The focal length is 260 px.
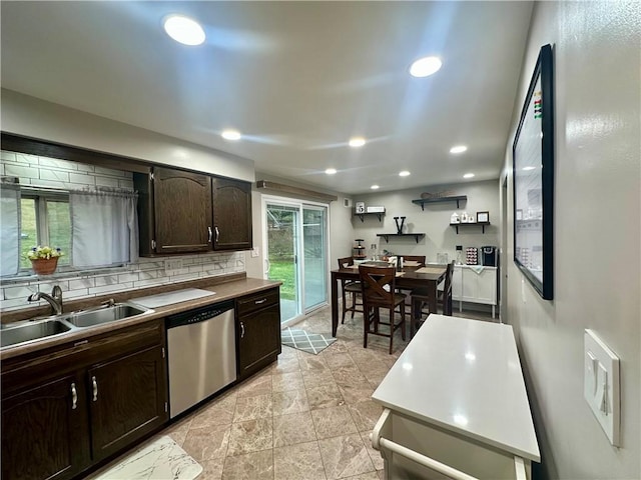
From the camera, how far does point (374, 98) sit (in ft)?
5.62

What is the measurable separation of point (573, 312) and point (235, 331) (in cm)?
239

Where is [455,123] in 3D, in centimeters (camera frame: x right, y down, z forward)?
(109, -94, 212)

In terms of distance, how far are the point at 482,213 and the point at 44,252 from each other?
5371 millimetres

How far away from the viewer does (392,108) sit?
6.07 ft

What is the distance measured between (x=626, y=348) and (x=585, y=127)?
0.41 m

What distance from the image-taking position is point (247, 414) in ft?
6.93

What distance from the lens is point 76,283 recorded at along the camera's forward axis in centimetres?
200

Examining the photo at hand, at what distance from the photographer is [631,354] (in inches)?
14.2

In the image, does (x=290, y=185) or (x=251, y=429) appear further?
(x=290, y=185)

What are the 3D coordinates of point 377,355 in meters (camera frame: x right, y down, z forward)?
(0.66, 1.34, 3.05)

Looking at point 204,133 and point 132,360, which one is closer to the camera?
point 132,360

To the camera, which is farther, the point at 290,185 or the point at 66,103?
the point at 290,185

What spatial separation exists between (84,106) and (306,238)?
3.28 metres

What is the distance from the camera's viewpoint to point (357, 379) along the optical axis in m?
2.57

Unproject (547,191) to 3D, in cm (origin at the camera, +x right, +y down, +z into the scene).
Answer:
(65, -14, 75)

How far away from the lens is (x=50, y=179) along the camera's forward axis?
6.27ft

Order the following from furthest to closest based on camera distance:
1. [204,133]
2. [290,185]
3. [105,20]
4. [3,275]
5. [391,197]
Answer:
[391,197]
[290,185]
[204,133]
[3,275]
[105,20]

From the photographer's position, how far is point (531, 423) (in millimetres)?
874

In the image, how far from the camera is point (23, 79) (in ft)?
4.83

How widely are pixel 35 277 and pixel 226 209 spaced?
1487 millimetres

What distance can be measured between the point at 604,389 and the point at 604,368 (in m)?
0.03

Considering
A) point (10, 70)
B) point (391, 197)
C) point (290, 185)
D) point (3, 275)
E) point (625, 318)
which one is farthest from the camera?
point (391, 197)
